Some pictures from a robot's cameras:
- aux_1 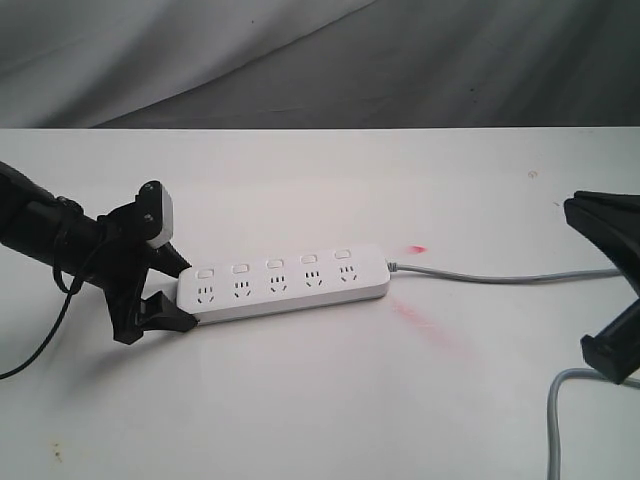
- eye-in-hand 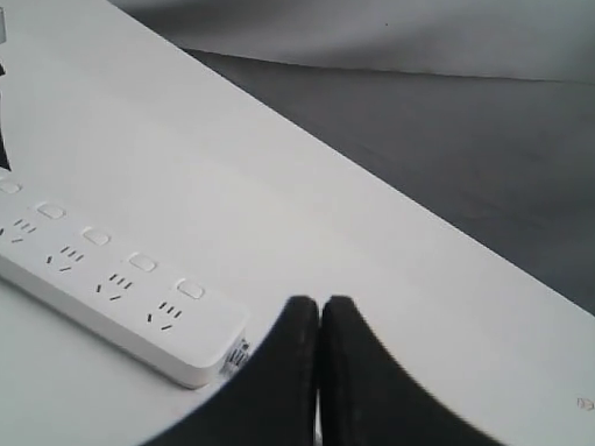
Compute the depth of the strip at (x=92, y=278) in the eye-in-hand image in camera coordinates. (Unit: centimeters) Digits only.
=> 41.4
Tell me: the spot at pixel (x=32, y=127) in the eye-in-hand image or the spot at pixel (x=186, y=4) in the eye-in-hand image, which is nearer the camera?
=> spot at pixel (x=32, y=127) in the eye-in-hand image
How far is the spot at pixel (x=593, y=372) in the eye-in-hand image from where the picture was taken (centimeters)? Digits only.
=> 56.4
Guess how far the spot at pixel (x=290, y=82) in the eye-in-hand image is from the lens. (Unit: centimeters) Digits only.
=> 107.0
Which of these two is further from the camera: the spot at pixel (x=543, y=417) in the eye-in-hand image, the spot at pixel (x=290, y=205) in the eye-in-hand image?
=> spot at pixel (x=290, y=205) in the eye-in-hand image
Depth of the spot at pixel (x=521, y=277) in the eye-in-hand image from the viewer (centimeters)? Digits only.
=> 64.4
